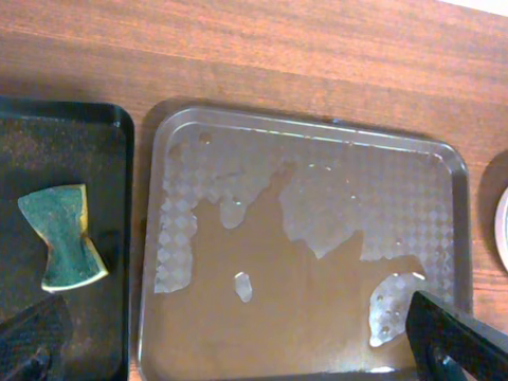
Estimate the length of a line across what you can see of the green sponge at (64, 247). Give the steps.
Actual size ≈ 9.2 cm
Opposite edges: (49, 188), (75, 287)
Apparent size = sqrt((75 - 49)^2 + (287 - 188)^2) = 102 px
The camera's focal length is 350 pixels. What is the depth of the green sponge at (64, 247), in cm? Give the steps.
Depth = focal length * actual size / apparent size = 350 * 9.2 / 102 = 31.6 cm
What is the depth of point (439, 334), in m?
0.08
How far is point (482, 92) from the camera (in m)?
0.51
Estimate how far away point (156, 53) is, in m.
0.38
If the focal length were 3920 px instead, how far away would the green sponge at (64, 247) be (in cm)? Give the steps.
Depth = focal length * actual size / apparent size = 3920 * 9.2 / 102 = 353.6 cm
